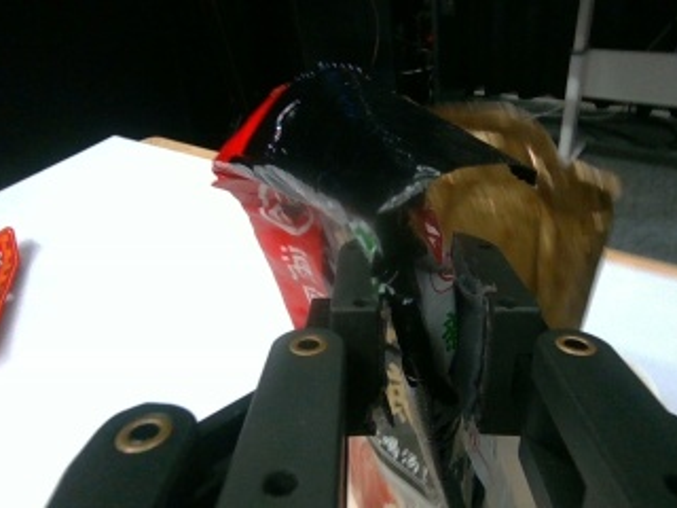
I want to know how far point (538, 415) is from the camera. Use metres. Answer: It's roughly 0.068 m from the lens.
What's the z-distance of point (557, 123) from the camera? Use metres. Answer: Approximately 1.827 m.
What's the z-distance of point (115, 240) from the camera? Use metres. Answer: That's 0.496 m.
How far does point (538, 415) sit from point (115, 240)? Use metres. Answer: The distance is about 0.503 m.
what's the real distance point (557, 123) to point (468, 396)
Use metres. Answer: Roughly 2.033 m.
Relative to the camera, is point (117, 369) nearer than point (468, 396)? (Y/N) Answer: N
